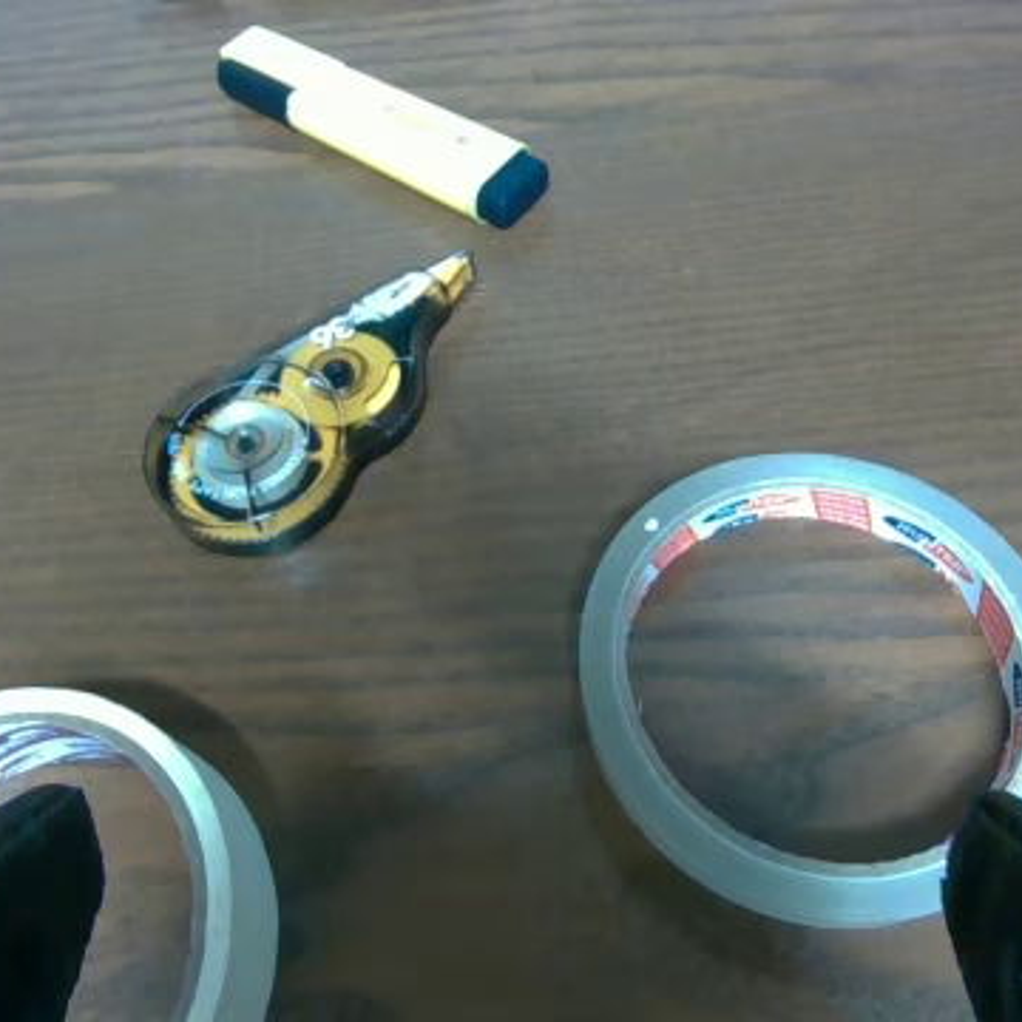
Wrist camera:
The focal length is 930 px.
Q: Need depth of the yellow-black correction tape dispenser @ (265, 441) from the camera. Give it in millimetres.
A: Estimated at 215 millimetres.
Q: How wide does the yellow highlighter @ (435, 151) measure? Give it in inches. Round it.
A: It's about 1 inch across.
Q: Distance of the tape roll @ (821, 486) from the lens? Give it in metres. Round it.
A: That's 0.20 metres.
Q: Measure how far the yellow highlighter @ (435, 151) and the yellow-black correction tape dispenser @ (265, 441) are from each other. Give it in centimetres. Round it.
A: Roughly 10 centimetres in a straight line.
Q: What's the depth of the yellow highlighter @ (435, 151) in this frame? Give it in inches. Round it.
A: About 10 inches.
